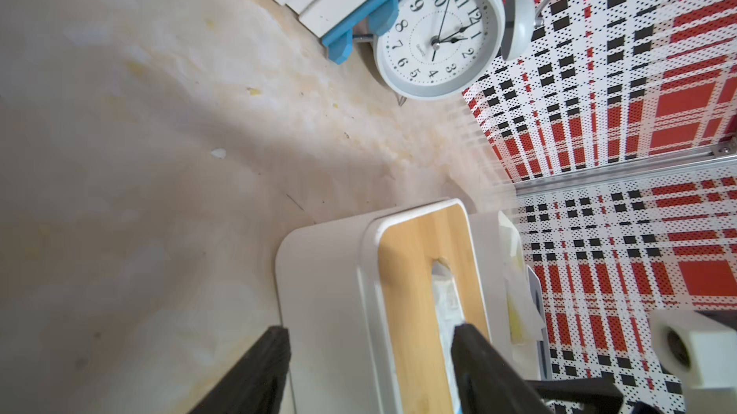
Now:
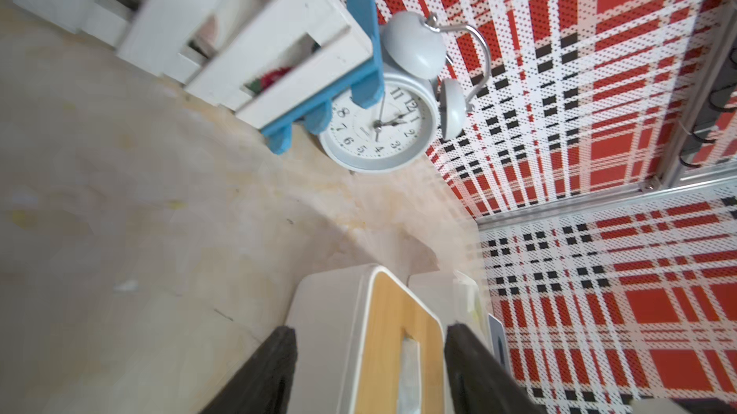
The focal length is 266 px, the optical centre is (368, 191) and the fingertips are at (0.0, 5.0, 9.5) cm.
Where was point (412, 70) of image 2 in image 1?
out of view
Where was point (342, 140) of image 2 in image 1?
[396, 62]
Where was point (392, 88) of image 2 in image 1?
out of view
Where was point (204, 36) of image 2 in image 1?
out of view
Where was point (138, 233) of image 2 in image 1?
[224, 109]
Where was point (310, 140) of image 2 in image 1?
[363, 63]
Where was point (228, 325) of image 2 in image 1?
[299, 213]
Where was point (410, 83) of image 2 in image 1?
out of view
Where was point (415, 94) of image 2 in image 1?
out of view
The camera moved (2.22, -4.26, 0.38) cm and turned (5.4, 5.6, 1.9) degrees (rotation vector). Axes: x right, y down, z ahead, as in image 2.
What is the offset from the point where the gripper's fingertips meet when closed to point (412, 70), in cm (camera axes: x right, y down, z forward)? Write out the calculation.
Same point in image 1: out of view, so can't triangulate
Estimated depth ≈ 18.0 cm
Right of the camera ≈ 3.0 cm
Down from the camera ≈ -7.7 cm
From the fingertips = (right, down, depth) - fingertips = (3.0, -7.7, 18.0) - (0.0, 5.0, 9.5) = (3.0, -12.7, 8.5) cm
Would closing now pinch that exact spot? no
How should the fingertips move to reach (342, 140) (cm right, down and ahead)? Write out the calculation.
Same point in image 1: (396, 62)
Lens distortion: small, but non-square pixels can throw off triangulation
Estimated depth ≈ 24.2 cm
Right of the camera ≈ -2.4 cm
Down from the camera ≈ -4.3 cm
From the fingertips = (right, down, depth) - fingertips = (-2.4, -4.3, 24.2) - (0.0, 5.0, 9.5) = (-2.4, -9.3, 14.7) cm
Would closing now pinch that exact spot? no
